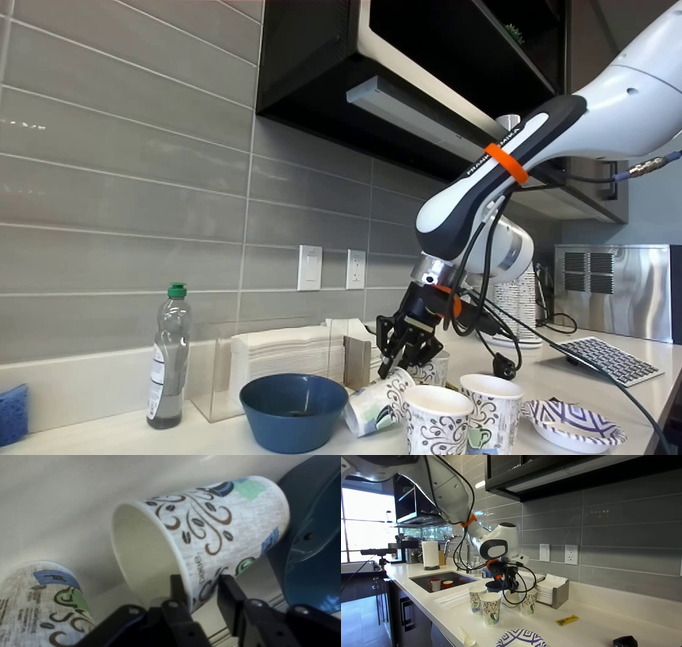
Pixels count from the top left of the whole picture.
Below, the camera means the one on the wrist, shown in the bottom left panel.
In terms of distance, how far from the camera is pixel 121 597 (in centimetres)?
25.6

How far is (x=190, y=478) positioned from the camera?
8.88 inches

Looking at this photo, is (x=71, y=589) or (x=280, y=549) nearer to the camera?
(x=71, y=589)

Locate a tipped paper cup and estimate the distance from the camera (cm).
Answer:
[210,516], 16.1 cm

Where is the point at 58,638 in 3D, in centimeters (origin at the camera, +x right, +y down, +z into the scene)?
(-5.7, 4.5, 13.2)

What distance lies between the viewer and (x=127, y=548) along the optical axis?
0.200 m

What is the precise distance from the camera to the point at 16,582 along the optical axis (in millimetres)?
189

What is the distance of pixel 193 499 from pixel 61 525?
0.338 ft

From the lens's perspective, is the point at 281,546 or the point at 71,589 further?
the point at 281,546

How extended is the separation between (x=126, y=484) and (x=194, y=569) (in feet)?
0.320

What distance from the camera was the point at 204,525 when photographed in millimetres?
156

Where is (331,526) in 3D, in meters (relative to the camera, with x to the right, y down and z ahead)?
(0.184, -0.028, 0.321)

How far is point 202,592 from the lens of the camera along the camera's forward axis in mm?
154

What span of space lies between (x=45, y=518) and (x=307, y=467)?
0.732 ft

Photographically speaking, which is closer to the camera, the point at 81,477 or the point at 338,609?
the point at 81,477

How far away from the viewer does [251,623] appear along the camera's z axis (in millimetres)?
115

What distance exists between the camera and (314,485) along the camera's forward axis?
20.9cm

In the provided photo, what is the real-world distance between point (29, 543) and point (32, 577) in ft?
0.088
